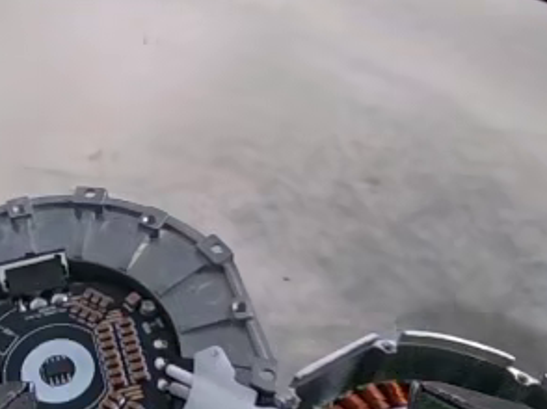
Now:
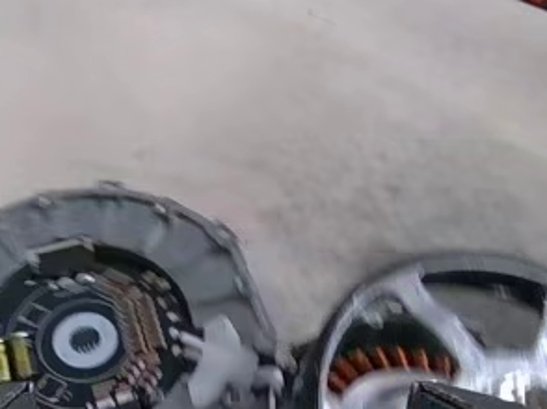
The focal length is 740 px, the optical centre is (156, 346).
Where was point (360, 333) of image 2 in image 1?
[371, 360]
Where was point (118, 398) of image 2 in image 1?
out of view
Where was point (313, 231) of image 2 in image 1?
[292, 230]
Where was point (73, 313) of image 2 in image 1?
[45, 339]
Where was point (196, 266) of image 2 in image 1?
[186, 286]
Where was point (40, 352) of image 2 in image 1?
[7, 386]
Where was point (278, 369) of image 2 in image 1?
[278, 407]
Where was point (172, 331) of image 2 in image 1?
[157, 362]
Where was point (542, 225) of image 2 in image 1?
[522, 219]
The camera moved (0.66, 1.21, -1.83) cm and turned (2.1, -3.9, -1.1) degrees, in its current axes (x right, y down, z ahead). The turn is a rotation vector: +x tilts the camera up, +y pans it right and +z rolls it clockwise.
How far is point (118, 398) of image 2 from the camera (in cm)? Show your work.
In image 1: out of view, so can't triangulate
Depth by eye ≈ 16.4 cm
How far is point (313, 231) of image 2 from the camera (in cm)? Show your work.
In image 1: (292, 230)
Lens distortion: small
With the camera's turn undone = (292, 230) rotated by (-2.1, 3.9, 1.1) degrees = (346, 259)
Disparity in x = 346 - 313 = 33 px
Pixels from centre = 346 - 156 = 190 px
Depth = (focal length * move right - pixels from centre * move ahead) / disparity = (740 * 0.66 - 190 * (-1.83)) / 33 = (488.4 - (-347.7)) / 33 = 836.1 / 33 = 25.3 cm
